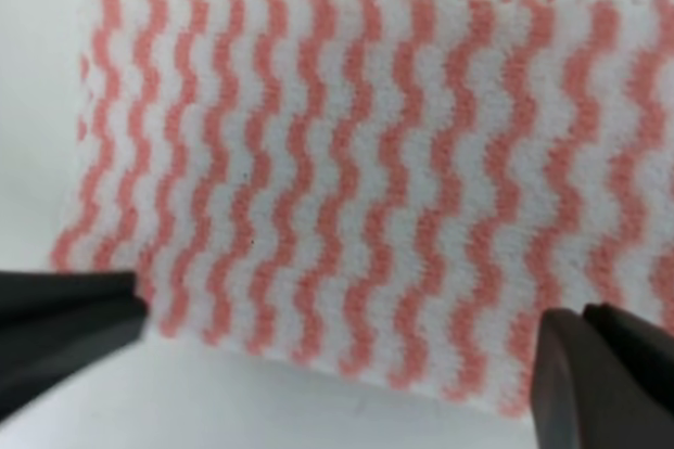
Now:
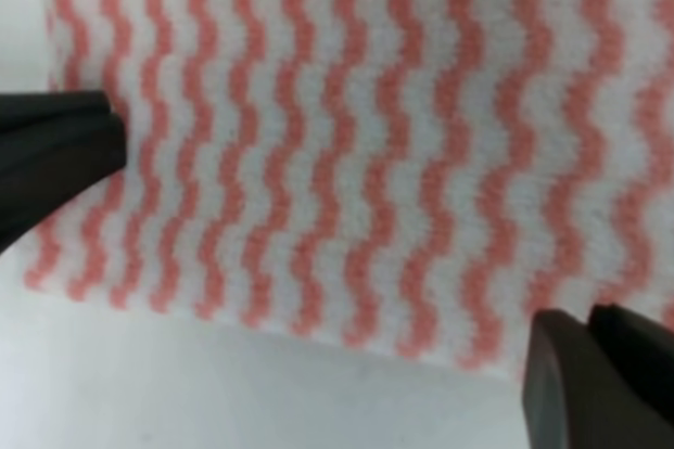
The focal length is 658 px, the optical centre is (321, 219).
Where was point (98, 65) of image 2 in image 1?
[125, 109]
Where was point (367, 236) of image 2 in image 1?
[366, 275]
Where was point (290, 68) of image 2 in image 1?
[302, 122]
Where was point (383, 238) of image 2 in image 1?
[380, 277]
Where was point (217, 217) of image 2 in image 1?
[227, 251]
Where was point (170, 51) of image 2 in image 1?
[194, 101]
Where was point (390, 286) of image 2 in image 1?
[384, 322]
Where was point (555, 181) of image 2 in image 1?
[536, 233]
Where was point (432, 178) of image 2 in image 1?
[427, 225]
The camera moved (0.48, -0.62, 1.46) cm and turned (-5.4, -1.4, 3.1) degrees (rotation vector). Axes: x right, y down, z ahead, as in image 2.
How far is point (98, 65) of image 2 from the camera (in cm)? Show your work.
Same point in image 1: (125, 109)
Lens distortion: small
Corrected for the turn = (125, 109) rotated by (5.4, 1.4, -3.1) degrees = (131, 56)
Shift in x = 131 - 98 = 33 px
Pixels from centre = 131 - 321 = -190 px
Depth = (focal length · move right - pixels from centre · move ahead) / shift = (658 · 0.48 - (-190) · 1.46) / 33 = (315.84 - (-277.4)) / 33 = 593.24 / 33 = 18.0 cm
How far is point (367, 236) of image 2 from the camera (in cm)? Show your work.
Same point in image 1: (366, 275)
Lens distortion: small
Corrected for the turn = (366, 275) rotated by (5.4, 1.4, -3.1) degrees = (383, 210)
Shift in y = 210 - 236 = -26 px
Pixels from centre = 210 - 219 = -9 px
Depth = (focal length · move down - pixels from centre · move ahead) / shift = (658 · (-0.62) - (-9) · 1.46) / (-26) = (-407.96 - (-13.14)) / (-26) = -394.82 / (-26) = 15.2 cm
